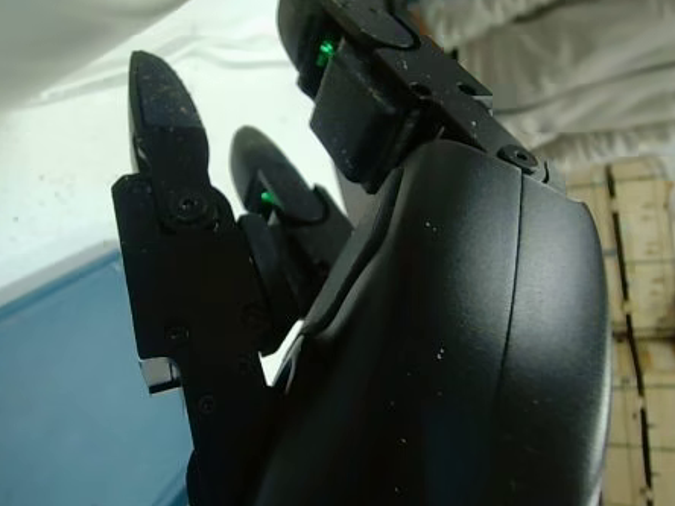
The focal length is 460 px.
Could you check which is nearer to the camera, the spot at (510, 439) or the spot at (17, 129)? the spot at (510, 439)
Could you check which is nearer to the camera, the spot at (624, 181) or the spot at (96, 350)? the spot at (96, 350)
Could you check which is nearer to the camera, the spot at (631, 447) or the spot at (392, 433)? the spot at (392, 433)
